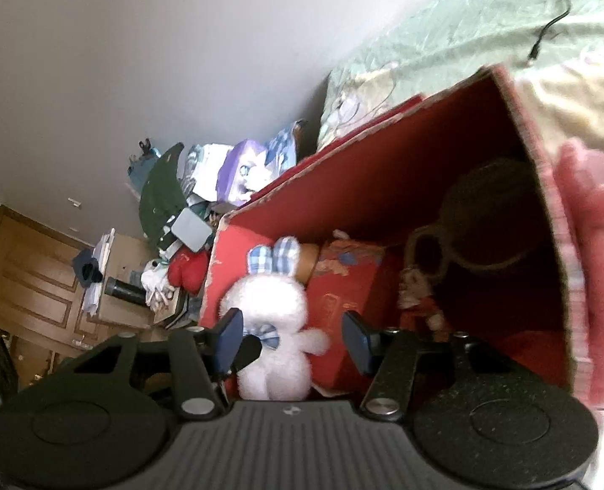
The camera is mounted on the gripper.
Measure the rabbit at column 273, row 302 to the spot at column 239, row 266, straight line. Measure in cm. A rough figure will do. Don't use digits.
eight centimetres

Which one is deeper in the image, the rabbit at column 273, row 302 or the spot at column 64, row 282?
the spot at column 64, row 282

Determine whether the spot at column 200, row 389 is positioned at a distance of less than 14 centimetres from the camera. (yes/no)
yes

depth from camera for the spot at column 169, row 350
Measure in cm. A rough figure will do. Don't use digits.
eight centimetres

